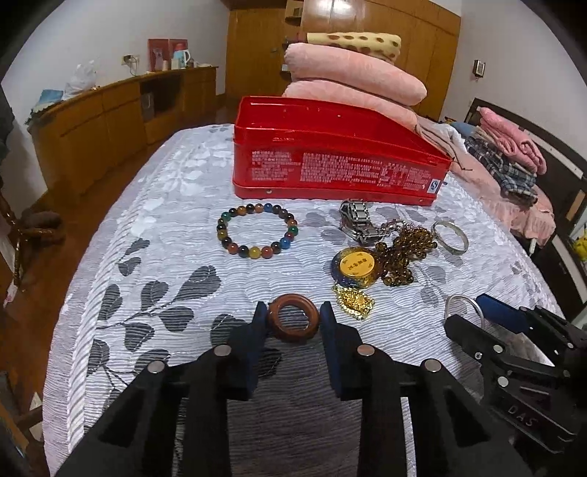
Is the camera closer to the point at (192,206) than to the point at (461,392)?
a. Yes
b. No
b.
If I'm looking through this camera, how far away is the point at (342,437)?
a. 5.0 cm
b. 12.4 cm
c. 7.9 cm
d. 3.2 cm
c.
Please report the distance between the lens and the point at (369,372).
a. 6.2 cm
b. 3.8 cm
a.
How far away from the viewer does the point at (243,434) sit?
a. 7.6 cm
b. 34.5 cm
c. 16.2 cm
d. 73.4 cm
a.
